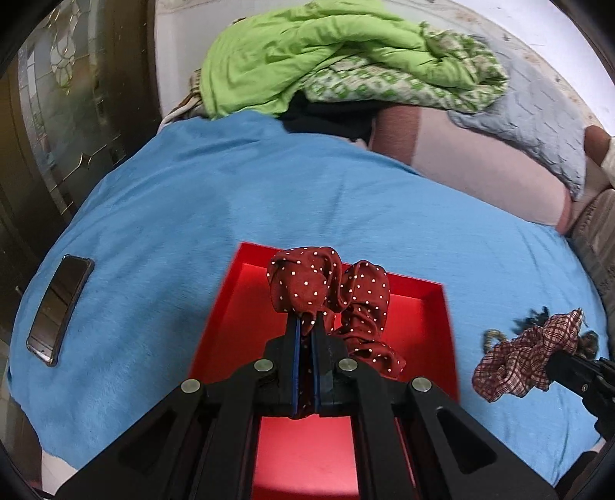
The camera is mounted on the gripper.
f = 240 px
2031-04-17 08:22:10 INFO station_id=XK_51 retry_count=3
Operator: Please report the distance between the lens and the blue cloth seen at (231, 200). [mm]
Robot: Maybe 328 mm.
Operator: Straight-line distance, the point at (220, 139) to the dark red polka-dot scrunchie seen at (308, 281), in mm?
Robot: 449 mm or so.
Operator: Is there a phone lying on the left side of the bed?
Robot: Yes, a dark phone is lying there.
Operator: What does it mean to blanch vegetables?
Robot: Boil them briefly, then cool them in ice water
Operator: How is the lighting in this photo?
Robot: Bright and fairly even
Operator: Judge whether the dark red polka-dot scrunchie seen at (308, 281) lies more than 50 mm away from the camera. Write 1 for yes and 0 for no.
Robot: 1
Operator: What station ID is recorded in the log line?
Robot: The station ID is XK_51.
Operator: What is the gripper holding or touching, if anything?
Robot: The gripper seems to be at the dark red polka-dot fabric over the red box, but it isn't clear whether it is gripping it.
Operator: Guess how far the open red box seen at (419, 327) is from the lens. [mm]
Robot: About 239 mm from the camera.
